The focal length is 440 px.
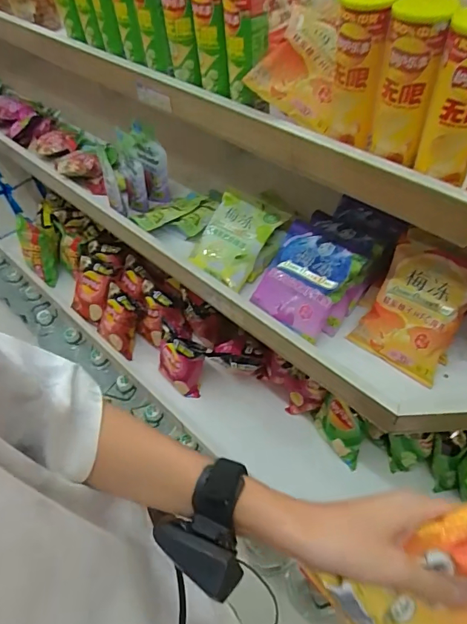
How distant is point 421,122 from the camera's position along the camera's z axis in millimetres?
530

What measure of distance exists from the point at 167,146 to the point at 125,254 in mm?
354

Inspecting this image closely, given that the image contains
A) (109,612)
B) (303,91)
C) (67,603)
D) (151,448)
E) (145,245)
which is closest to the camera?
(67,603)

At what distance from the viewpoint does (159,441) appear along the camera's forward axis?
0.372m

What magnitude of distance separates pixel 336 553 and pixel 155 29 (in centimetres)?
82.5

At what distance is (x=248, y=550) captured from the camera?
46.81 inches

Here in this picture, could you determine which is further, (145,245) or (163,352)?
(163,352)

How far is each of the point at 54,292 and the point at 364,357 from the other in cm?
113.4

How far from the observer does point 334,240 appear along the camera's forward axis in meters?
0.822

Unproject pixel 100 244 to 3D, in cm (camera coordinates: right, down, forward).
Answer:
(-41.5, -21.1, 136.8)

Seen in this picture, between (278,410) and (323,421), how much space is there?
0.140 metres

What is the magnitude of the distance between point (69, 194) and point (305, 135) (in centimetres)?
73.0

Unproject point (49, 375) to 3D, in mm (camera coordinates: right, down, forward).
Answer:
(-158, 54, 377)

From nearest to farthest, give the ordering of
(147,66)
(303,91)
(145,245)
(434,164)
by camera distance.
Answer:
1. (434,164)
2. (303,91)
3. (147,66)
4. (145,245)

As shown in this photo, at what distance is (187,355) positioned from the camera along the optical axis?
3.613ft

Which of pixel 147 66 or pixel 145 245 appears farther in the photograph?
pixel 145 245

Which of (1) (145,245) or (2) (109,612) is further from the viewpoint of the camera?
(1) (145,245)

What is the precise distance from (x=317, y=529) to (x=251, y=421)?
90.0cm

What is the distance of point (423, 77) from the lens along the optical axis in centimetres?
50.5

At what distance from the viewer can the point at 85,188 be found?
1155mm

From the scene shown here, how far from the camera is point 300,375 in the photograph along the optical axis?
103.8 cm

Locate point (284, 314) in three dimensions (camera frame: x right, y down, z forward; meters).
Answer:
(0.094, 0.004, 0.806)

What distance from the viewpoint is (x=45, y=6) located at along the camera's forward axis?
1013mm
